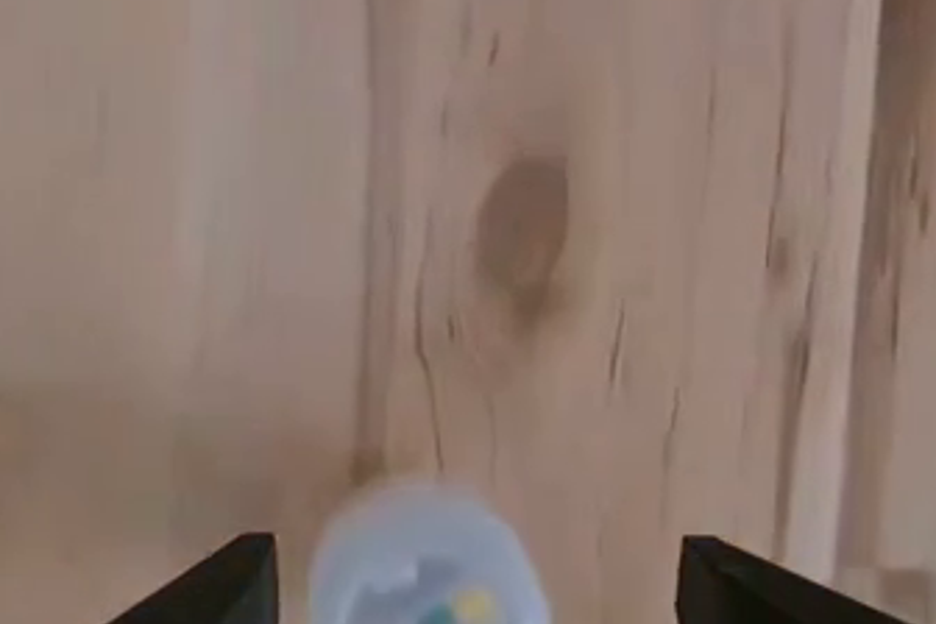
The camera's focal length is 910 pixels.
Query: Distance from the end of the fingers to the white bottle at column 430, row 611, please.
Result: 0.9 cm.
